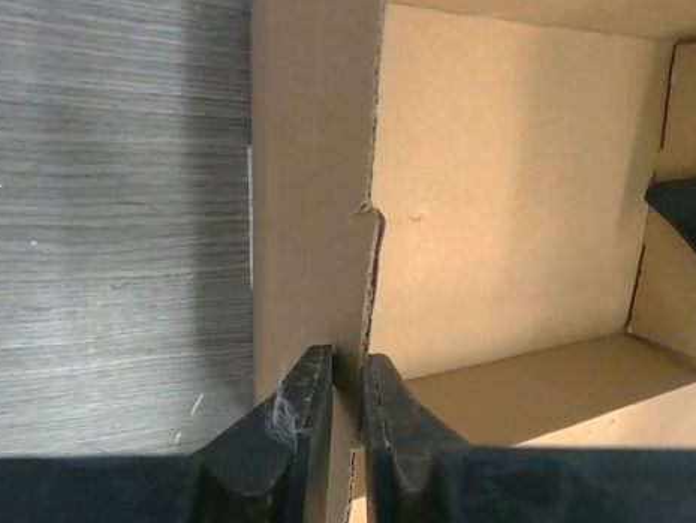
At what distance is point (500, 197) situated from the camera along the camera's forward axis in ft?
0.993

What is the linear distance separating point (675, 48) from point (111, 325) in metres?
0.332

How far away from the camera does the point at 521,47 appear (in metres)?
0.286

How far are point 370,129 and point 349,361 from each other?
5.4cm

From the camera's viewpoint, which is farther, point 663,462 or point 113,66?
point 113,66

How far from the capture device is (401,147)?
0.874ft

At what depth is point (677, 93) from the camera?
0.337 metres

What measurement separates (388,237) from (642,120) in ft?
0.590

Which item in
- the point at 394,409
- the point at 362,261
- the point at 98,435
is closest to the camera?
the point at 394,409

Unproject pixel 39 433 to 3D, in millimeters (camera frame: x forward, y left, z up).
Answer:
(224, 120, -67)

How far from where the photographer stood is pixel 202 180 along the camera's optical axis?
230 millimetres

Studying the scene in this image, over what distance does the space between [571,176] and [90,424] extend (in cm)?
26.9

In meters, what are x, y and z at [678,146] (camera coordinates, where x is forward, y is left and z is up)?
(0.341, -0.193, 0.067)

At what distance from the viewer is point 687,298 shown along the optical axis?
0.345 m

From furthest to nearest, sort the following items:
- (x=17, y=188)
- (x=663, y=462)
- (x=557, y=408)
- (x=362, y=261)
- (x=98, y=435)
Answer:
(x=557, y=408) > (x=98, y=435) > (x=17, y=188) > (x=362, y=261) > (x=663, y=462)

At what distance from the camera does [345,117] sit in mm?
142

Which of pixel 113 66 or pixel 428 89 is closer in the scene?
pixel 113 66

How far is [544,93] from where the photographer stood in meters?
0.300

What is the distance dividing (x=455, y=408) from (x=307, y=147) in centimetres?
17.0

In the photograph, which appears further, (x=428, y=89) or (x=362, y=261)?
(x=428, y=89)

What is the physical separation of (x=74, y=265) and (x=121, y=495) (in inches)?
8.00

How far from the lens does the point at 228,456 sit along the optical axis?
7.9 centimetres

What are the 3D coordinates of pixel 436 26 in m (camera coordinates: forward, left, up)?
(0.260, -0.039, 0.103)
